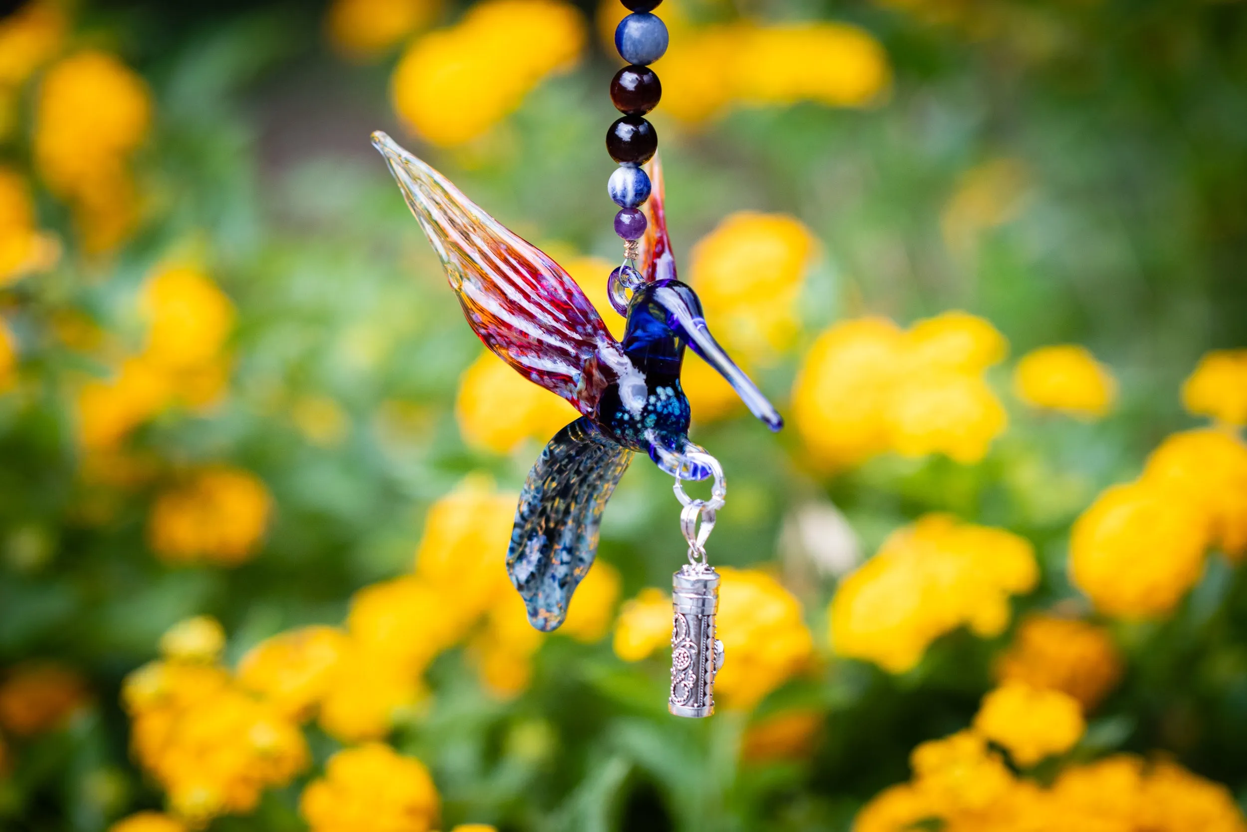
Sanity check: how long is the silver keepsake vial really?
1.0 in.
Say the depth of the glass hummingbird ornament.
11.3 in.
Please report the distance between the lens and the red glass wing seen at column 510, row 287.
11.2 in.
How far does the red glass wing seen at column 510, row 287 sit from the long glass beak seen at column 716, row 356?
1.6 in.
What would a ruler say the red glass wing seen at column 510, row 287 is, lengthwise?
2.3 in.
